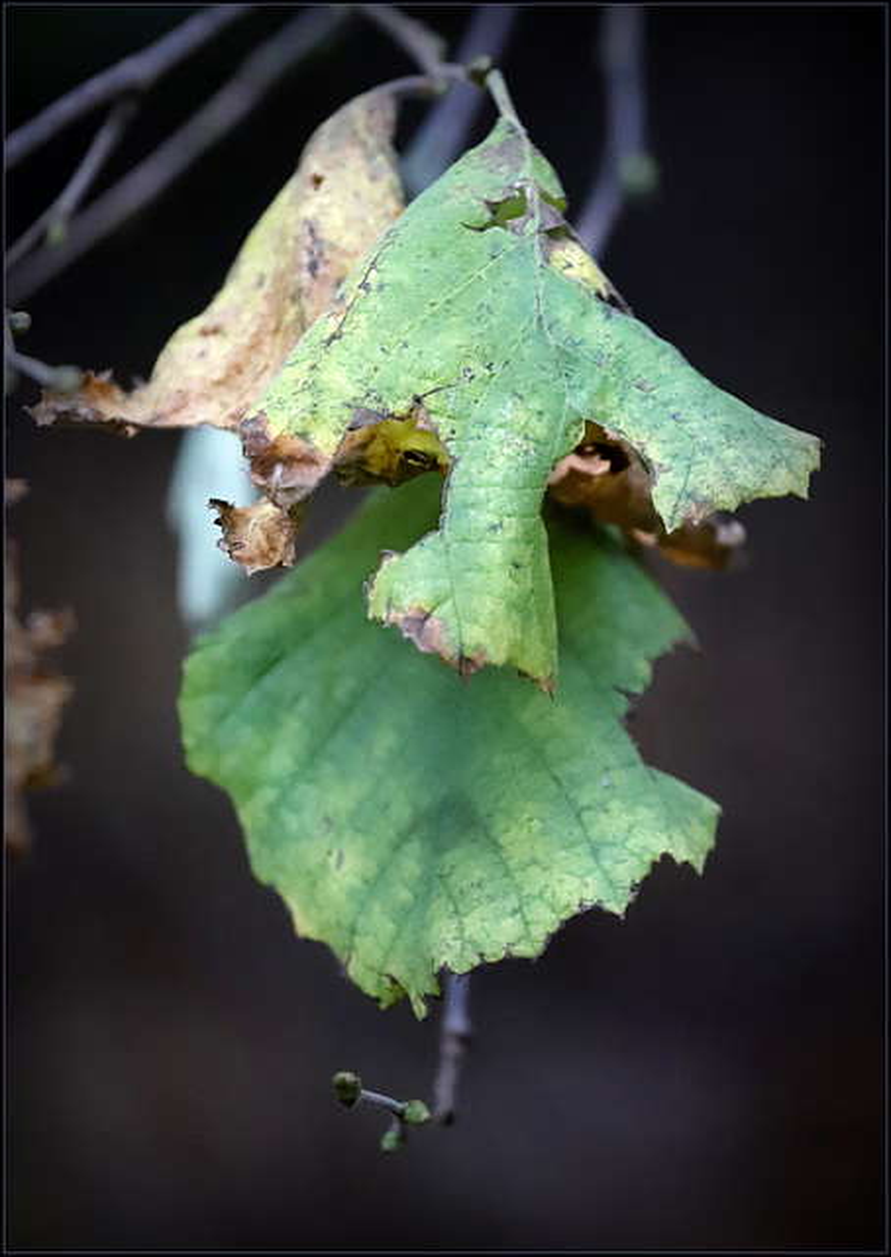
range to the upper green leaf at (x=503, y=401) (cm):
21.3
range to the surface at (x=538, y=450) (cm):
20.9
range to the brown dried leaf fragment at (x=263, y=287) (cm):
24.9
